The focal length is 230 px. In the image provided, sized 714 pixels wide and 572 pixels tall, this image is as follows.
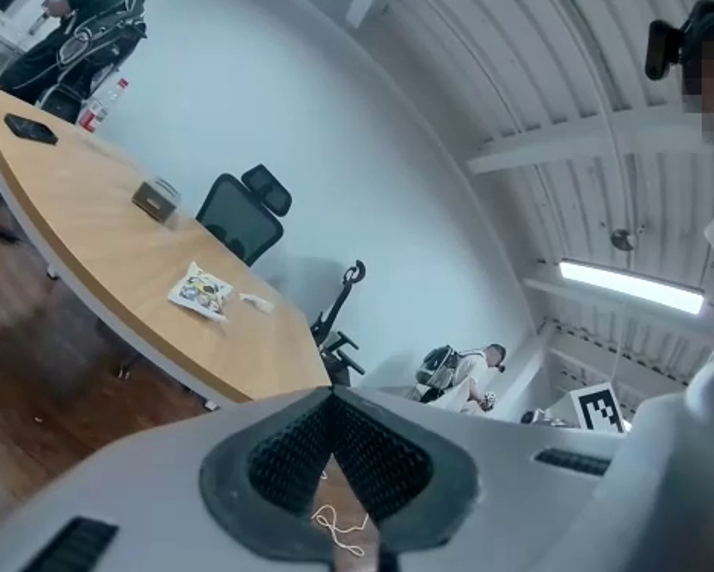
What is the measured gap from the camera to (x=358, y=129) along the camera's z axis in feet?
5.483

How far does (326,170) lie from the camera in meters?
1.687

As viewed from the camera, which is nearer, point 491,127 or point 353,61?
point 353,61

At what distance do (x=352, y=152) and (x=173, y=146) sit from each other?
1388 mm

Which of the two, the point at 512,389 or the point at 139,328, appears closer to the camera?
the point at 139,328

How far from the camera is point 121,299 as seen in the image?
0.718 ft

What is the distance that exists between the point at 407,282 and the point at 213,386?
2087mm

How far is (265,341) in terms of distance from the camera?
1.712ft

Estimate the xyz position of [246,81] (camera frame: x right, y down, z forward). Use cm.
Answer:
(-78.4, -155.3, 125.7)

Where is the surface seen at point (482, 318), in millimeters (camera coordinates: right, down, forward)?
(1602, 422, 2820)

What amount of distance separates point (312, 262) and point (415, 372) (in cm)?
175.8

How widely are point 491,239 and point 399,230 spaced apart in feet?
4.124

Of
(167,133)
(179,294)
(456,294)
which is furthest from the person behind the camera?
(456,294)

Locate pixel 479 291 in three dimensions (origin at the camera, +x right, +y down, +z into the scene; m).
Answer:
(1.466, 0.071, 2.662)

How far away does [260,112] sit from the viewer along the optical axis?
1.373 m

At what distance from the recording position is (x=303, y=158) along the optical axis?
159.6 centimetres

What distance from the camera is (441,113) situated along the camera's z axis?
1.787 m

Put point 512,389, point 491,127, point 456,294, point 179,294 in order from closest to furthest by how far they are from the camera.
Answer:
point 179,294 < point 491,127 < point 456,294 < point 512,389

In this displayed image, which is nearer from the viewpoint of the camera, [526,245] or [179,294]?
[179,294]

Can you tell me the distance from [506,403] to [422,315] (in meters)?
2.420

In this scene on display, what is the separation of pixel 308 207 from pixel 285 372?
1499 millimetres

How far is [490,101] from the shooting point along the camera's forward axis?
156.2 cm

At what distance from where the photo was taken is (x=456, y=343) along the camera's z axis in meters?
2.746
